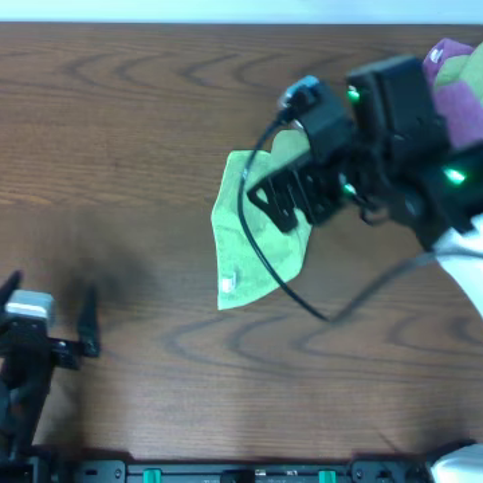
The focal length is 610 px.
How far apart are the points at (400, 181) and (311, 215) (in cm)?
13.9
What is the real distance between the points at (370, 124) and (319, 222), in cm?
12.4
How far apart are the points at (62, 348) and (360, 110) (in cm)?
40.1
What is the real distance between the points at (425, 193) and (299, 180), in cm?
15.8
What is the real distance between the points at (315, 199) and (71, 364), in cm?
34.1
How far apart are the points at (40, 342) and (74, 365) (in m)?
0.058
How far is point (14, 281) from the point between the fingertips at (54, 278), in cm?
4.7
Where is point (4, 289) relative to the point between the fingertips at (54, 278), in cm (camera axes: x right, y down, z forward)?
-4.9, 1.1, -3.3
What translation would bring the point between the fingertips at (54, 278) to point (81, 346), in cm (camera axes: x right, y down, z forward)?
4.0, 7.8, -3.3
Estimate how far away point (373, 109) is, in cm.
51.0
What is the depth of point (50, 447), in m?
0.705
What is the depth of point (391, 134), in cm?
49.2
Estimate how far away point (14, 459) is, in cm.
60.3
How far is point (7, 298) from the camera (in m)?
0.740
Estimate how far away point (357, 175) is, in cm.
56.8
